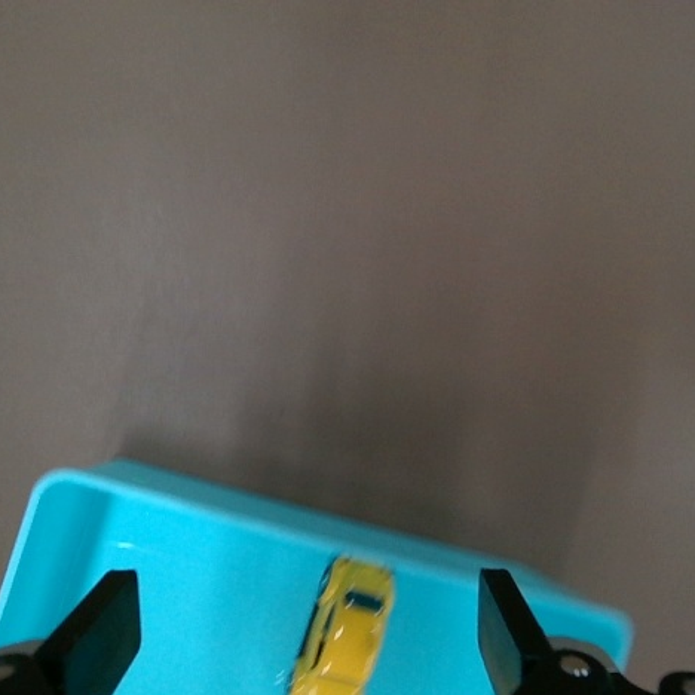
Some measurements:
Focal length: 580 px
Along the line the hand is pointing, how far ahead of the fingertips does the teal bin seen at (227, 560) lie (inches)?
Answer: Roughly 7.6 in
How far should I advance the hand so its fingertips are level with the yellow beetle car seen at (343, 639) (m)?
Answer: Roughly 0.155 m
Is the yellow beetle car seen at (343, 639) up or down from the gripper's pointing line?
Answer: Down
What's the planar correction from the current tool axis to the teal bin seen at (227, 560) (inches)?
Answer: 2.6 in to the left, 3.2 in down
